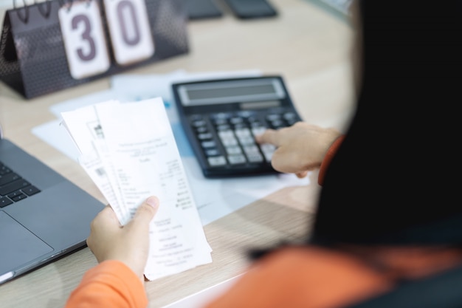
Query: What's your best estimate of how long the calculator display screen is?
Result: 0.13 m
Query: Do you know how wide the calculator at 232,122 is?
Result: 0.14 m
